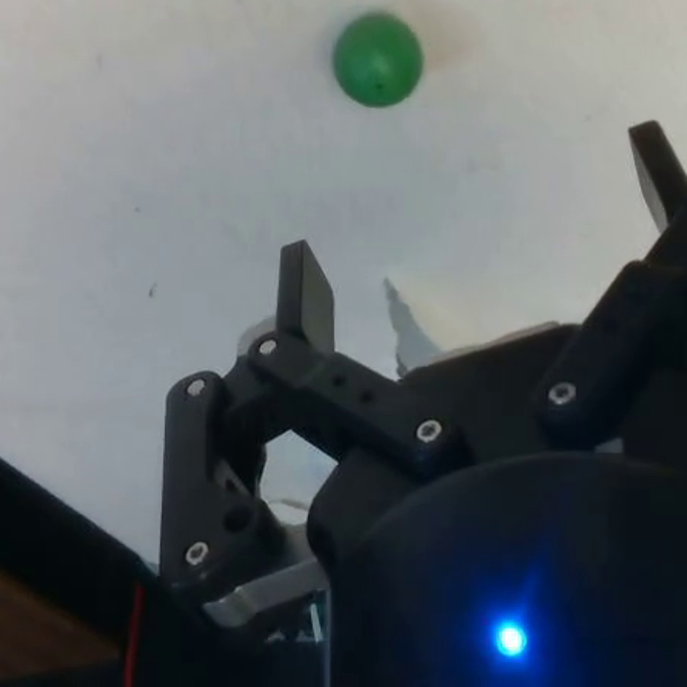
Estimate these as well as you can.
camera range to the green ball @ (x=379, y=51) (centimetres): 44.2
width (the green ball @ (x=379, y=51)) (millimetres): 43
